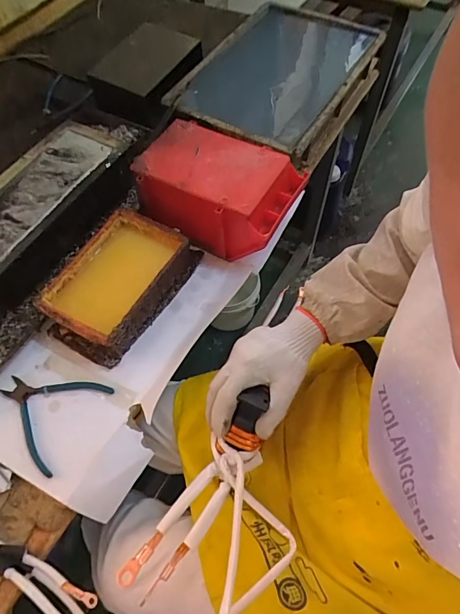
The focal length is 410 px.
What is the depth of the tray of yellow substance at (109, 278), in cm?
59.8
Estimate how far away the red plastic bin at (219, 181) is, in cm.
63.5
